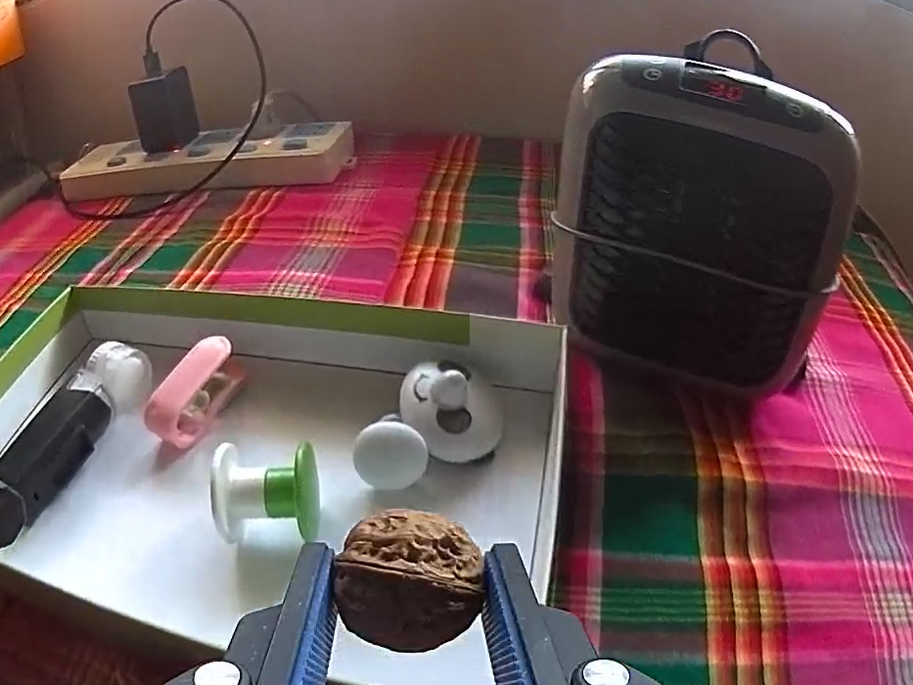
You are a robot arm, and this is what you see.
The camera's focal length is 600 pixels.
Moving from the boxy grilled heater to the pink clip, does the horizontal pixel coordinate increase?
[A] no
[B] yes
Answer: [A] no
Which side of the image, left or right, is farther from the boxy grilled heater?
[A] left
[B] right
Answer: [A] left
